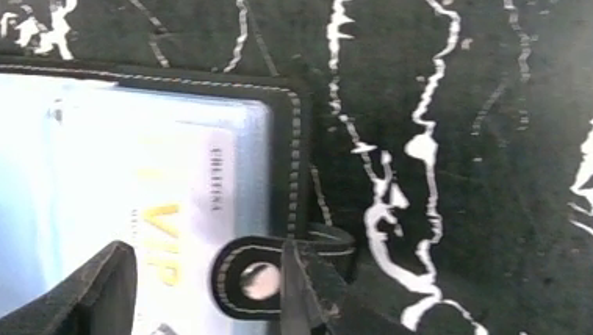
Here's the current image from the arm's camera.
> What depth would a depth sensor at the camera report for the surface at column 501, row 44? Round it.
around 6 inches
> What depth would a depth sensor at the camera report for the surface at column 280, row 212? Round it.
around 7 inches
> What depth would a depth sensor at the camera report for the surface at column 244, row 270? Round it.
around 7 inches
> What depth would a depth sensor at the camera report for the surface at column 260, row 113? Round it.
around 7 inches
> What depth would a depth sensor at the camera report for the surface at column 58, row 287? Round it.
around 4 inches
